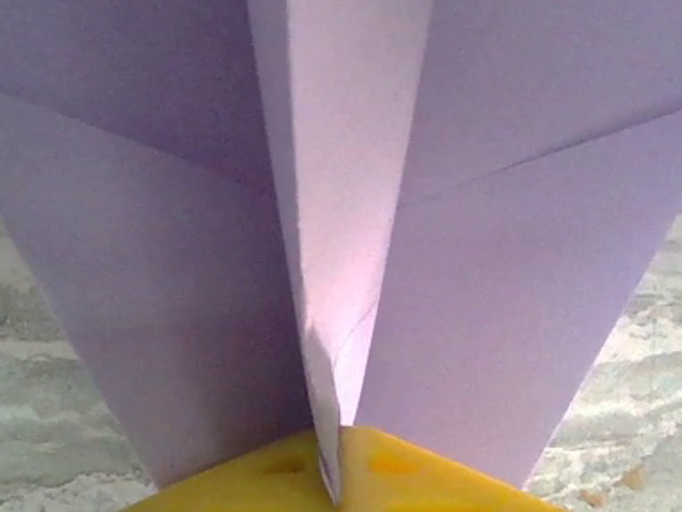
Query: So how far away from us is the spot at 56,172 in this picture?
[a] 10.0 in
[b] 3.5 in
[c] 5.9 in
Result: [b]
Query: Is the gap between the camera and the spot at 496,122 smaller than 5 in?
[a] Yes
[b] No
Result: [a]
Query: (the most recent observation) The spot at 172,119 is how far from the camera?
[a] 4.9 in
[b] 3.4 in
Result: [b]
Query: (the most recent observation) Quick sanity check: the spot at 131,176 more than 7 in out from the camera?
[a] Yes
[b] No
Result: [b]
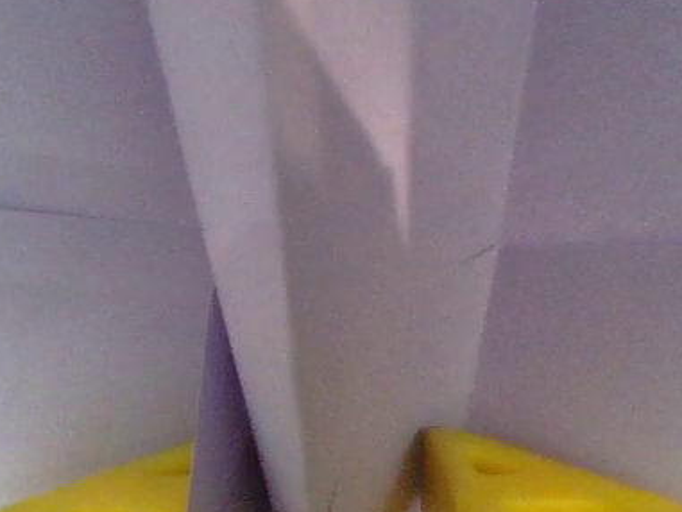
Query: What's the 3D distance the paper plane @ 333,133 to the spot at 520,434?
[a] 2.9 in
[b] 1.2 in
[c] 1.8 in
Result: [c]
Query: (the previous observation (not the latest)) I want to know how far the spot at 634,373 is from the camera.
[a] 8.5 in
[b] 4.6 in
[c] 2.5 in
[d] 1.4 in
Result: [b]
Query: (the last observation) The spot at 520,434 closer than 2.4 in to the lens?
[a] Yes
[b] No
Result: [b]
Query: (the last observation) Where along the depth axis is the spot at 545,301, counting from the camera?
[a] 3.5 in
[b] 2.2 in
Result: [a]
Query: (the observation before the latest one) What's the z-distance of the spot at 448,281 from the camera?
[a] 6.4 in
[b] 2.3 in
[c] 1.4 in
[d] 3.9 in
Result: [d]
